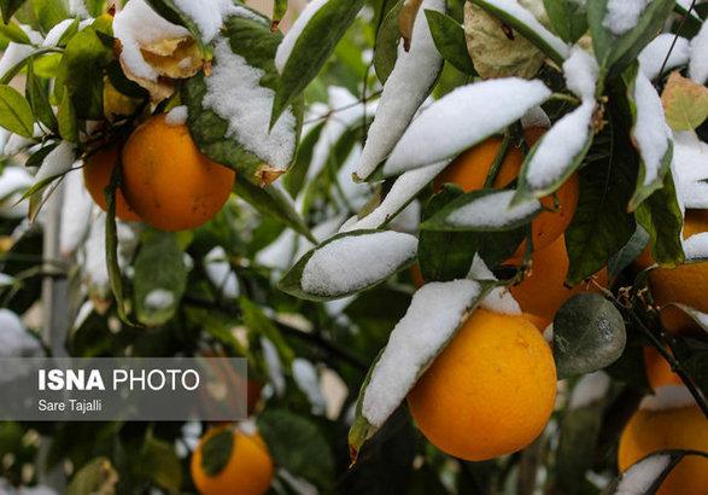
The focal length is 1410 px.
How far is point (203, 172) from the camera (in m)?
0.823
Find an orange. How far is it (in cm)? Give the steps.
Pixel: (487, 389)
Edges: (438, 447), (537, 330)
Apparent span = sqrt((537 - 438)^2 + (447 - 330)^2) = 153 px
Physical span ≈ 7.4 cm
Depth = focal length * physical span / apparent span = 1410 * 7.4 / 153 = 68.2 cm
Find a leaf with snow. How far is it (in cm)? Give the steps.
Pixel: (411, 351)
Edges: (350, 450), (462, 280)
Apparent span = sqrt((462 - 350)^2 + (450 - 280)^2) = 204 px
Physical span ≈ 9.7 cm
Depth = focal length * physical span / apparent span = 1410 * 9.7 / 204 = 67.0 cm
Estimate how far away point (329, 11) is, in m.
0.664
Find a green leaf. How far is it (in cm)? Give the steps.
Pixel: (299, 267)
Edges: (278, 285), (414, 257)
Apparent span = sqrt((414 - 278)^2 + (285 - 257)^2) = 139 px
Physical span ≈ 7.1 cm
Depth = focal length * physical span / apparent span = 1410 * 7.1 / 139 = 72.0 cm
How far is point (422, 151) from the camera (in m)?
0.607
